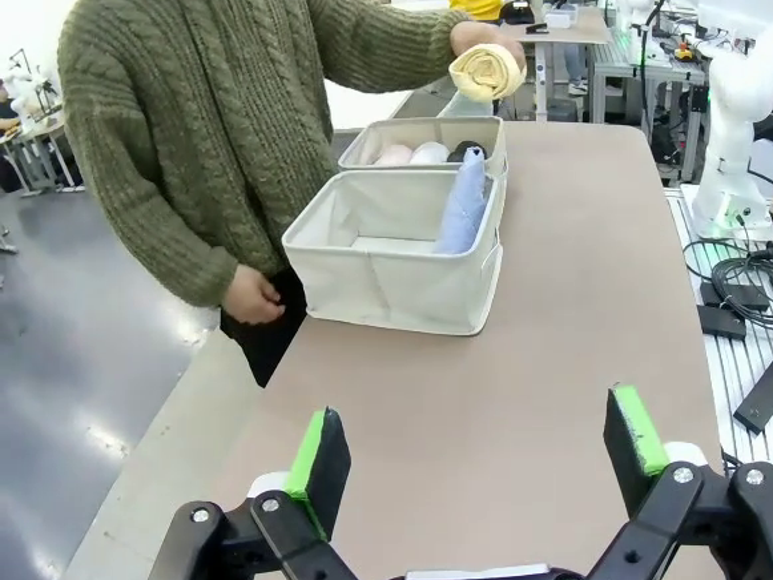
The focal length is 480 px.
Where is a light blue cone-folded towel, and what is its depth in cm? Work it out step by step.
Position in the image: (464, 202)
Opposite edges: (448, 197), (485, 209)
Apparent size = √((485 - 448)² + (209 - 197)²) = 39 px
Physical size ≈ 5.5 cm
Depth = focal length · physical size / apparent size = 480 · 5.5 / 39 = 67.7 cm
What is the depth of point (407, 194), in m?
0.81
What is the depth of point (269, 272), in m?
0.77
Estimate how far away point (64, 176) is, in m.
3.93
